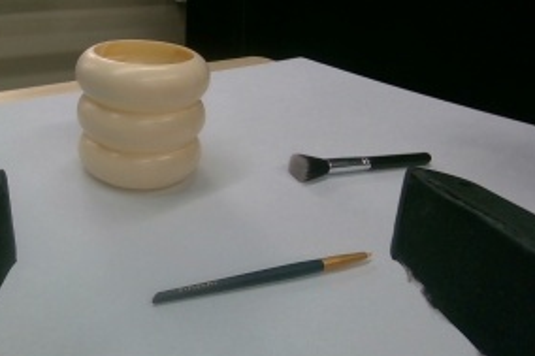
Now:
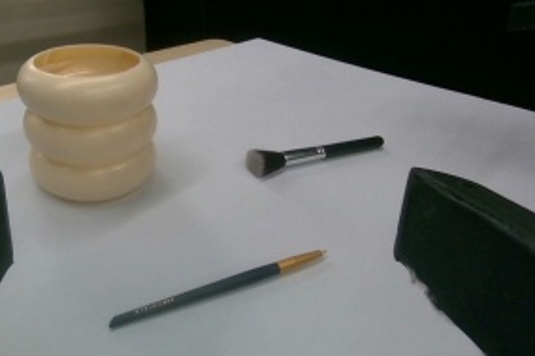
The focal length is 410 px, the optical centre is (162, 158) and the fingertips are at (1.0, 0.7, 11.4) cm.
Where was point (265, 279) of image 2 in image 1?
[309, 274]
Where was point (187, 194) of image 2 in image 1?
[229, 191]
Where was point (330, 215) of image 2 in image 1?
[374, 222]
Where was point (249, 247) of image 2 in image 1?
[291, 244]
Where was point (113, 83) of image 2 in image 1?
[168, 73]
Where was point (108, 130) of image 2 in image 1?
[158, 119]
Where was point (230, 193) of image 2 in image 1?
[273, 193]
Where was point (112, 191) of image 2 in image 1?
[157, 180]
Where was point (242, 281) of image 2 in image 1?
[285, 273]
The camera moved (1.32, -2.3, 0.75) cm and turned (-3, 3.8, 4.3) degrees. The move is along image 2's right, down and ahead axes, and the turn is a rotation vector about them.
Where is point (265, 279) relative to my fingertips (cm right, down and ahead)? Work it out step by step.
Match in image 1: (309, 274)
Lens distortion: small
With the camera's turn undone = (309, 274) rotated by (3, -3.8, -4.3) degrees = (285, 239)
Shift in y = 239 - 279 = -40 px
Pixels from centre = 239 - 158 = 81 px
Depth = (focal length · move down - pixels from centre · move ahead) / shift = (410 · (-2.3) - 81 · 0.75) / (-40) = (-943 - 60.75) / (-40) = -1003.75 / (-40) = 25.1 cm
Right of the camera = (x - centre x) · depth / focal length = (265 - 162) · 25.1 / 410 = 6.3 cm
Down from the camera = (y - centre y) · depth / focal length = (279 - 158) · 25.1 / 410 = 7.4 cm
From the fingertips = (right, down, depth) - fingertips = (6.3, 7.4, 25.1) - (1.0, 0.7, 11.4) = (5.3, 6.7, 13.7) cm
Would closing now pinch that exact spot? no
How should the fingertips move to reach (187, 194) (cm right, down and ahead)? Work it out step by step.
Match in image 1: (229, 191)
Lens distortion: small
With the camera's turn undone = (229, 191) rotated by (3, -3.8, -4.3) degrees = (203, 165)
Shift in y = 165 - 194 = -29 px
Pixels from centre = 165 - 158 = 7 px
Depth = (focal length · move down - pixels from centre · move ahead) / shift = (410 · (-2.3) - 7 · 0.75) / (-29) = (-943 - 5.25) / (-29) = -948.25 / (-29) = 32.7 cm
Right of the camera = (x - centre x) · depth / focal length = (187 - 162) · 32.7 / 410 = 2.0 cm
Down from the camera = (y - centre y) · depth / focal length = (194 - 158) · 32.7 / 410 = 2.9 cm
From the fingertips = (right, down, depth) - fingertips = (2.0, 2.9, 32.7) - (1.0, 0.7, 11.4) = (1.0, 2.2, 21.3) cm
Would closing now pinch that exact spot? no
